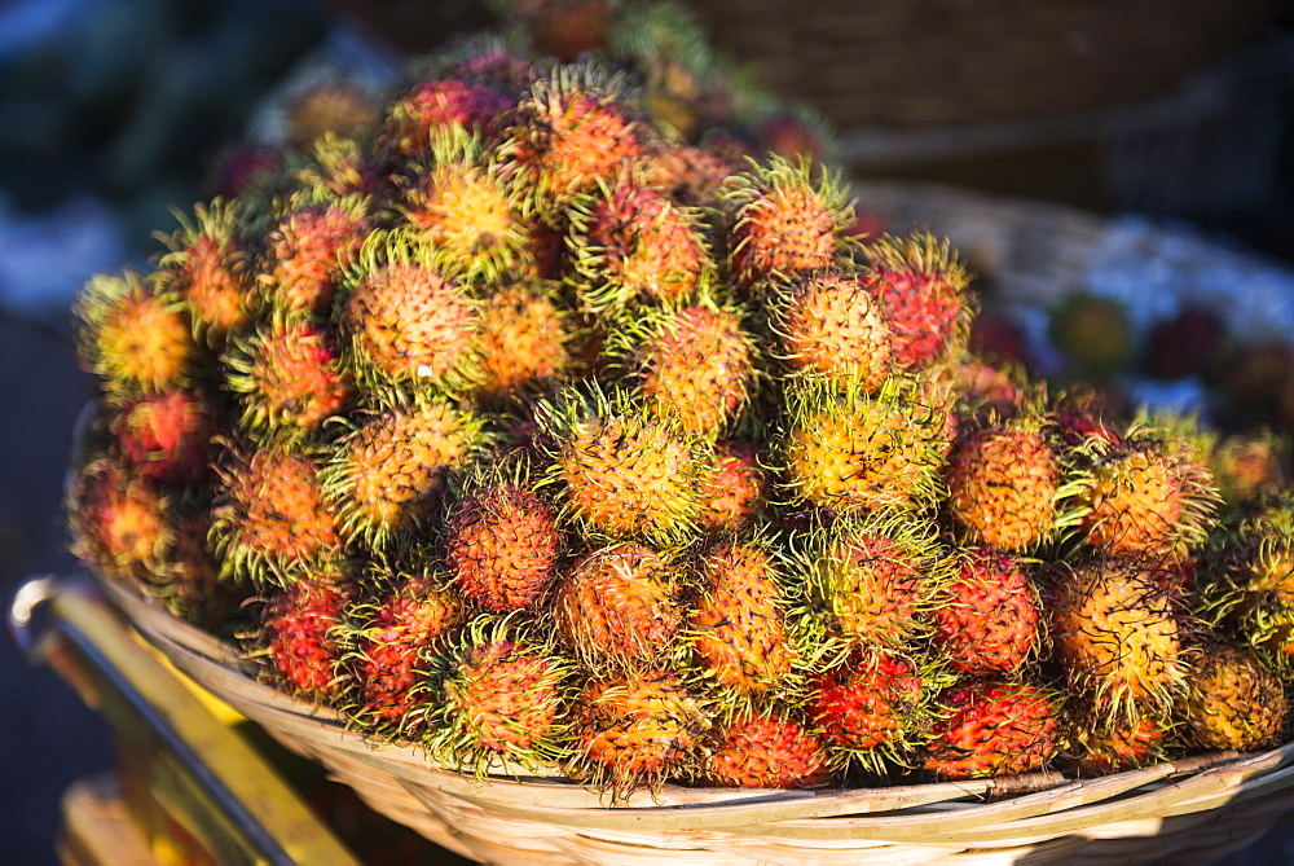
Looking at the picture, what's the actual width of the rambutan fruit at 623,467? -> 3.9 centimeters
how long the rambutan fruit at 623,467 is? -> 5.8 centimeters
